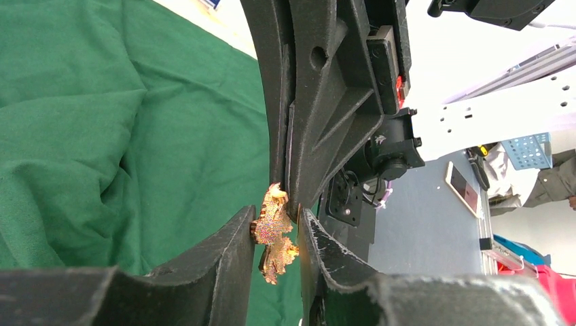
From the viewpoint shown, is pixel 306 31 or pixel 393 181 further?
pixel 393 181

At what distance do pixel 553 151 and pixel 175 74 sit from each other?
2251mm

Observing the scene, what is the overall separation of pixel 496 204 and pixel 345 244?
1.305 meters

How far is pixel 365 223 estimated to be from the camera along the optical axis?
19.85 inches

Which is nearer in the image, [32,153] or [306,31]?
[306,31]

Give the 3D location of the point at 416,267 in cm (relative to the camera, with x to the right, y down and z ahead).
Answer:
(23.5, 19.5, 55.1)

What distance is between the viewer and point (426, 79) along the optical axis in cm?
68.9

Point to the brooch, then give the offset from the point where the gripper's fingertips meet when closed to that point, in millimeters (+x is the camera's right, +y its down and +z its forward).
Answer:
(272, 231), offset (-1, 6, -14)

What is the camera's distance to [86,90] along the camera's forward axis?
290 mm

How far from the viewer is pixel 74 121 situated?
9.04 inches

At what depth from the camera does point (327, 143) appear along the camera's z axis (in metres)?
0.155

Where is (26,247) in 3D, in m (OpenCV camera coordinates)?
(-0.148, 0.046, 0.161)

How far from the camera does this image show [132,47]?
0.355m

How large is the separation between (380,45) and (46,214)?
0.737 ft

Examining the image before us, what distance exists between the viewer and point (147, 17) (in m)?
0.382

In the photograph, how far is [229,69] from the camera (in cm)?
43.8

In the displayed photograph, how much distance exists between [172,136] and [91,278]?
1.141 ft

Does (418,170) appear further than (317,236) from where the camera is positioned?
Yes
